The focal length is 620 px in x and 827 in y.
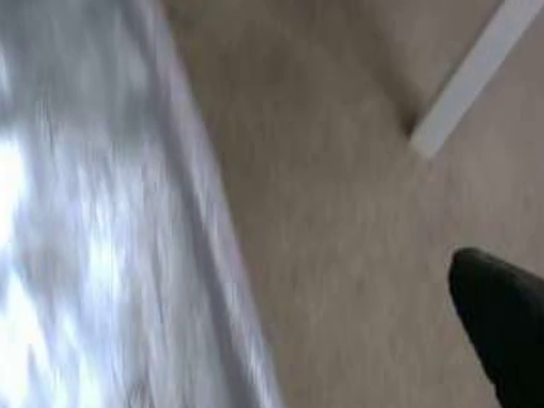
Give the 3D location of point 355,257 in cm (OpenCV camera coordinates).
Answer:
(7.1, 3.7, 57.1)

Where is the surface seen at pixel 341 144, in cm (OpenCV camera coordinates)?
(6.7, -4.4, 65.3)

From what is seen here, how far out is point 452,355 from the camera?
56.8 cm

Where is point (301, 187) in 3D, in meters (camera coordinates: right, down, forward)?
(0.024, -0.010, 0.587)

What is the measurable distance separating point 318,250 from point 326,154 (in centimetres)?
10.4

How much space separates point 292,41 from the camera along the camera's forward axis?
2.334ft

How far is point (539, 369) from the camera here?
0.106 metres

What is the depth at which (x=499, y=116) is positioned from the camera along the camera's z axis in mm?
831

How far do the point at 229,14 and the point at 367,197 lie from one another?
0.213 m

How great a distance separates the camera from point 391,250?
598 mm

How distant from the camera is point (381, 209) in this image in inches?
24.64

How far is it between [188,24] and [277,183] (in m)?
0.172

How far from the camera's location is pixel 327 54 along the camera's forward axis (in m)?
0.731

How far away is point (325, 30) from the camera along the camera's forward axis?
2.469 ft

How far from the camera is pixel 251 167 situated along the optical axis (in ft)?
1.875
